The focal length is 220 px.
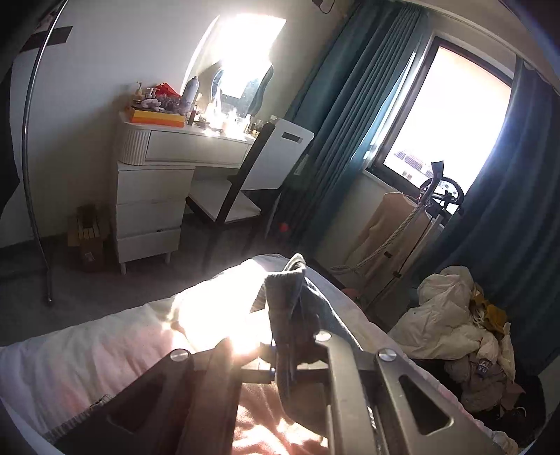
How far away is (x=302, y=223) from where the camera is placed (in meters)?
1.546

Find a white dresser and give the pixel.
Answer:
(158, 182)

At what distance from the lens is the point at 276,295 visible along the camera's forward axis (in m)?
0.091

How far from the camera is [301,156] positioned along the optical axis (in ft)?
3.247

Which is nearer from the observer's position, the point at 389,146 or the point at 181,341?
the point at 181,341

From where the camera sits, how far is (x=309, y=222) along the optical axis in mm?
1501

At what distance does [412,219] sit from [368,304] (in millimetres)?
556

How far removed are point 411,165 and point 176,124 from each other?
1.410m

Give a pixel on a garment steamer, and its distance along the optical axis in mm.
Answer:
(430, 191), 876 mm

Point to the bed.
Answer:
[88, 354]

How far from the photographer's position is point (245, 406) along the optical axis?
0.691 feet

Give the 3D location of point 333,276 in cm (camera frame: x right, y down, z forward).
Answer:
(37.0, 26.1, 144.0)

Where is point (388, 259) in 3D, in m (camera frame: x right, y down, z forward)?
(0.631, 0.119, 1.130)

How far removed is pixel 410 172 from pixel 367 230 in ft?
1.749

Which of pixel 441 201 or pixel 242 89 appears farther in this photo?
pixel 242 89

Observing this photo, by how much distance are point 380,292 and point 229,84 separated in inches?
57.90

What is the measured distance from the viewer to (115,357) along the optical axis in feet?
0.600

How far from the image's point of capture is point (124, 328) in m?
0.229

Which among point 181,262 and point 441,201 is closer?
point 441,201

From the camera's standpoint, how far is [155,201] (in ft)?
2.563
